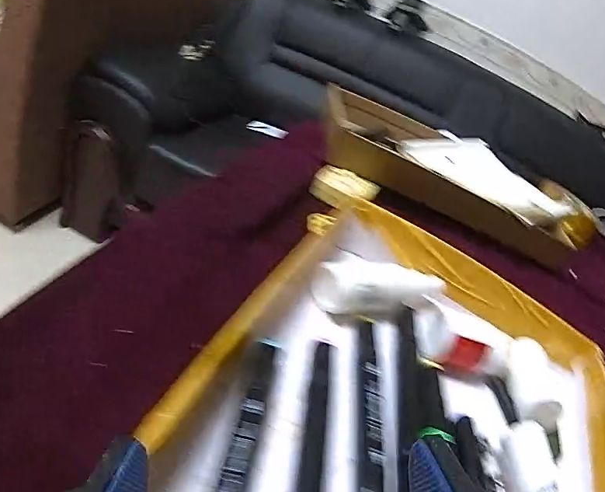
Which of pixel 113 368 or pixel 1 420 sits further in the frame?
pixel 113 368

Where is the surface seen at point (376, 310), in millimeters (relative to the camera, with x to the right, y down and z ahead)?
(45, 39, 288)

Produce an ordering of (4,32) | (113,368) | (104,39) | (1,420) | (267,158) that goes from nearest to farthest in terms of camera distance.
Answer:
1. (1,420)
2. (113,368)
3. (267,158)
4. (4,32)
5. (104,39)

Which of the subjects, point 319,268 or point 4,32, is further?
point 4,32

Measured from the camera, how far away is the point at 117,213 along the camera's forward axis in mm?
1318

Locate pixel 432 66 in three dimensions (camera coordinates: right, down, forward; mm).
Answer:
(433, -611, 1494)

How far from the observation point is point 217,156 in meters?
1.240

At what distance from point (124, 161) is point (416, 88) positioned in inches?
37.05

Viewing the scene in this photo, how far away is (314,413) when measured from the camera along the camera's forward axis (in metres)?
0.208

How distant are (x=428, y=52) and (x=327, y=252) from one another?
1442 mm

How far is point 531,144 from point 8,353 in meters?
1.634

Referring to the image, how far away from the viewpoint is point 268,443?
0.641 ft

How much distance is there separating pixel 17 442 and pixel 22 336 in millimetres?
58

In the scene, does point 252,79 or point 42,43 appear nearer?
point 42,43

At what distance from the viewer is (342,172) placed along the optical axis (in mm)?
445

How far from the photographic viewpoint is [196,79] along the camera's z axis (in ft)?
4.467

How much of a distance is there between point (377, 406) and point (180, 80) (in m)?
1.257

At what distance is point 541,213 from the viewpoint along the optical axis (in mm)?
482

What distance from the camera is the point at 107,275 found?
0.245m

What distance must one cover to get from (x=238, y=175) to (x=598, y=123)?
5.620 ft

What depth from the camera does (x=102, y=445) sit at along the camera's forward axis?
0.164 metres

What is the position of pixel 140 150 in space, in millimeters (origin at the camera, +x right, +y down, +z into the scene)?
(-426, -264, 1213)

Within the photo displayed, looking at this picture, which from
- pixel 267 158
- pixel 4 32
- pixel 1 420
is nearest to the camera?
pixel 1 420
